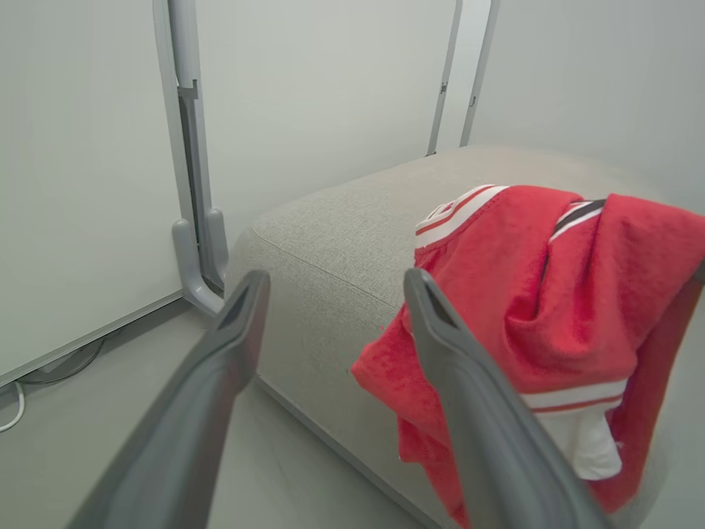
I want the one farther from the camera, the surface at (385, 26) or the surface at (540, 347).
the surface at (385, 26)

I need the depth offset of the surface at (253, 497) relative to the surface at (651, 411), please. Use centimetres.
~36.0 cm

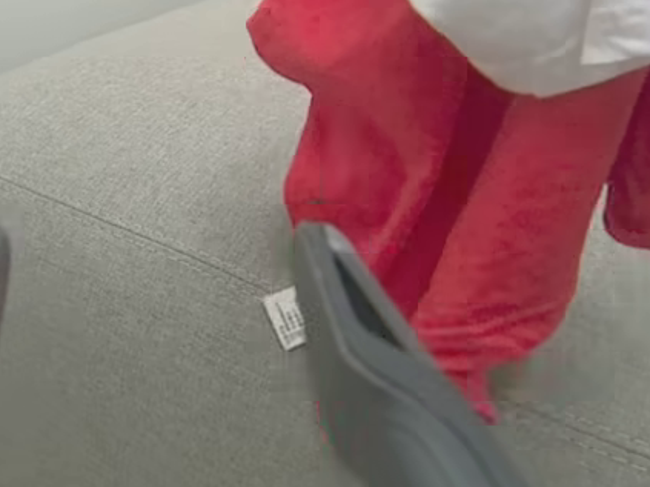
I want the one farther from the camera, the surface at (321, 177) or the surface at (205, 96).
the surface at (205, 96)

I need the depth offset of the surface at (179, 94) relative to the surface at (378, 22), please. Use centimetres.
~18.2 cm

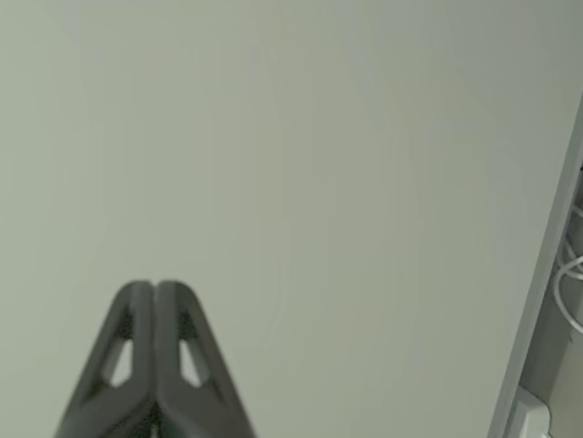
I want the one farther from the camera, the surface at (376, 181) or the surface at (36, 40).
the surface at (376, 181)

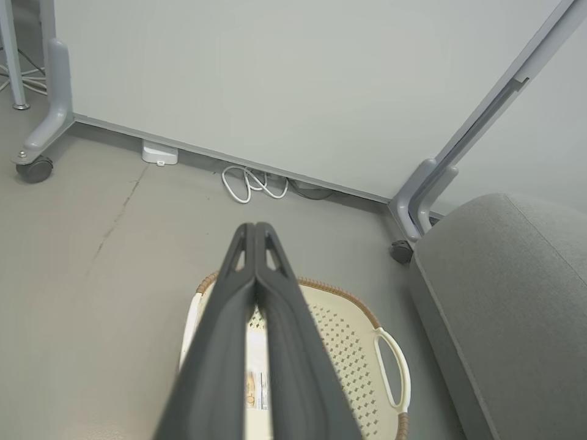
I want the one farther from the camera, the surface at (523, 295) or the surface at (84, 162).
the surface at (84, 162)

